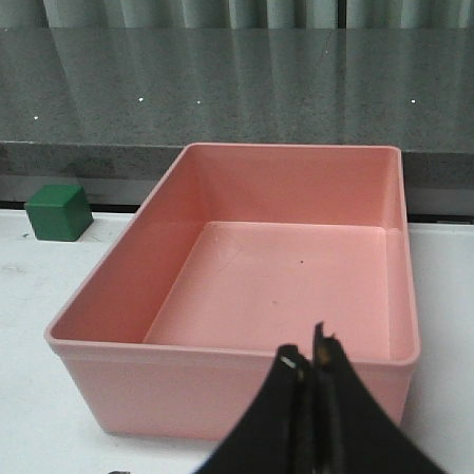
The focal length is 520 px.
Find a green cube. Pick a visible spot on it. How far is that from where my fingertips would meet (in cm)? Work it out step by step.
Where the fingertips would meet: at (314, 382), depth: about 11.7 cm
Green cube: at (58, 210), depth: about 59.8 cm
Ahead = object depth - fingertip depth = 59.8 - 11.7 = 48.1 cm
Right of the fingertips: about -28.0 cm
Down from the fingertips: about -6.6 cm
Distance = sqrt(ahead^2 + right^2 + down^2) = sqrt(48.1^2 + (-28.0)^2 + (-6.6)^2) = 56.0 cm
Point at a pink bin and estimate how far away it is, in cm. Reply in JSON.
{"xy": [258, 242], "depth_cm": 60.2}
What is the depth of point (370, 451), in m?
0.073
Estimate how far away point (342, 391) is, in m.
0.090
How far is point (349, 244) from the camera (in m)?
0.593
